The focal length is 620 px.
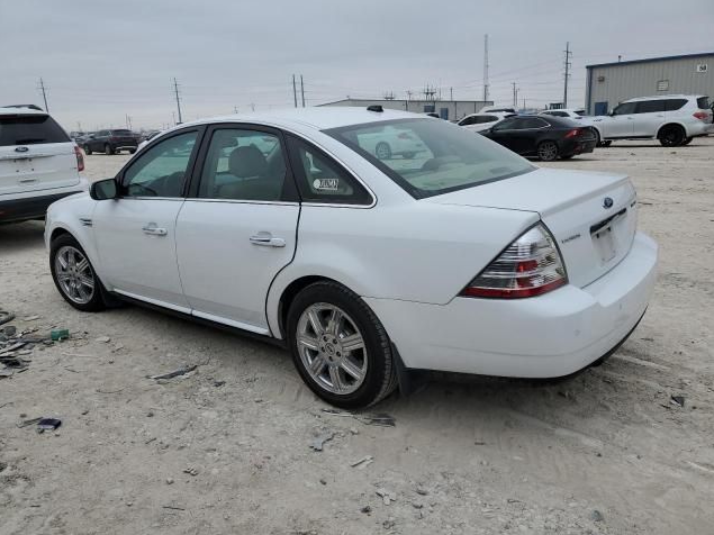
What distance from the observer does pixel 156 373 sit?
13.3ft

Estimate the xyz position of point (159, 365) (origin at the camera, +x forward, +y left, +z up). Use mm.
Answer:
(4166, 1320, -656)

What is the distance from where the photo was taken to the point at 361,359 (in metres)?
3.28

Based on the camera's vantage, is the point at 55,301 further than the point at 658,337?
Yes

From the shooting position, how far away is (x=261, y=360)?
13.8 feet

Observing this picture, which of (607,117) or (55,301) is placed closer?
(55,301)

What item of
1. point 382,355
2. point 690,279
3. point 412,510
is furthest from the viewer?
point 690,279

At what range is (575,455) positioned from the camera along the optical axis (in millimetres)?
2921

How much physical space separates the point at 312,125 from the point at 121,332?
7.89 feet

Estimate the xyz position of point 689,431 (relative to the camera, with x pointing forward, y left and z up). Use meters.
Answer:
(3.07, -1.64, -0.80)

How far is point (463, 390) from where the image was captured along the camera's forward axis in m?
3.61

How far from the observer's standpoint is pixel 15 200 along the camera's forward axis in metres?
7.72

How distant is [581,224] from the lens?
2887 mm

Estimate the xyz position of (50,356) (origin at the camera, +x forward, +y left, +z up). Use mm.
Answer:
(4394, 2159, -629)

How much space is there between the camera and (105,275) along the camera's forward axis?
15.9 ft

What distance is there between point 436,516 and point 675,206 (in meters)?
7.88

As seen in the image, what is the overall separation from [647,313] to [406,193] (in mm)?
2564

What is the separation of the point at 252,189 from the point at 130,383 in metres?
1.45

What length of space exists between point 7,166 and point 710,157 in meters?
15.7

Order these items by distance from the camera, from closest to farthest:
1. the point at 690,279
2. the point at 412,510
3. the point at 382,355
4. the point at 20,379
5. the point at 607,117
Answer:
the point at 412,510
the point at 382,355
the point at 20,379
the point at 690,279
the point at 607,117

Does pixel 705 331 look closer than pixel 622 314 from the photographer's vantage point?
No

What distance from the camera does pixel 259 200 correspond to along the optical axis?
141 inches

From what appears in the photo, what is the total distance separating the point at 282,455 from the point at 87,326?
268 centimetres
